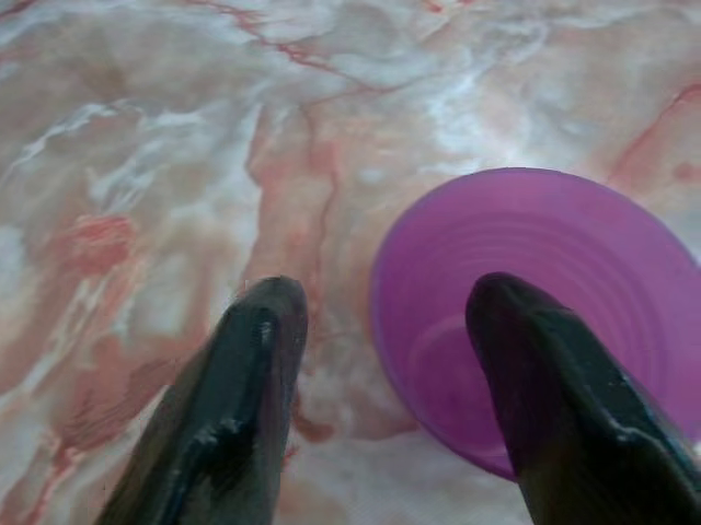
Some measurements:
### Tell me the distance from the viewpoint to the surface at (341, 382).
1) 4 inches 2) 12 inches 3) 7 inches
3)

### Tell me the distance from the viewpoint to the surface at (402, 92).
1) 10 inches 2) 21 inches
1)

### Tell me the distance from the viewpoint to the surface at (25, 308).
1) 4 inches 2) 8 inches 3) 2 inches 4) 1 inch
2)

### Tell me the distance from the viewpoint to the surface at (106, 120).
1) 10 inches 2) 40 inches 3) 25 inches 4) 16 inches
1)

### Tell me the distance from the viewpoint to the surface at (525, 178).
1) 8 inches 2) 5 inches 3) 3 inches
2)

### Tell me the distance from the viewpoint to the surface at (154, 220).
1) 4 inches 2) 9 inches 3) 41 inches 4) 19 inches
2)

